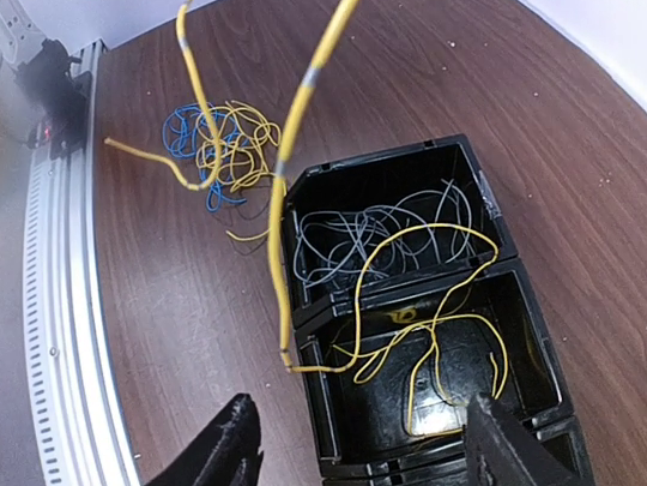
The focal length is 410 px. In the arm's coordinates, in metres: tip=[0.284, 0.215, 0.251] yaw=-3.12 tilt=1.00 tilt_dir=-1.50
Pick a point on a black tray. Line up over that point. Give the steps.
Black tray: at (356, 184)
Going straight down, the gripper lands at: (384, 432)
Gap right in the image ≈ -0.016 m
Gap up in the image ≈ 0.199 m
Image right, in the arm's axes = (cos(yaw), sin(yaw)) = (cos(-3.12), sin(-3.12)) = (-1.000, -0.022)
Image up, in the arm's axes = (-sin(yaw), cos(yaw)) = (0.022, -1.000)
Move = gap right * image right + gap up * image up = -0.016 * (-1.000, -0.022) + 0.199 * (0.022, -1.000) = (0.020, -0.199) m
Target = tip + move = (0.284, 0.215) + (0.020, -0.199) = (0.304, 0.016) m
Distance to move = sqrt(0.020^2 + (-0.199)^2) = 0.200 m
Lined up to begin with (within 0.02 m)? 0.200 >= 0.02, so no
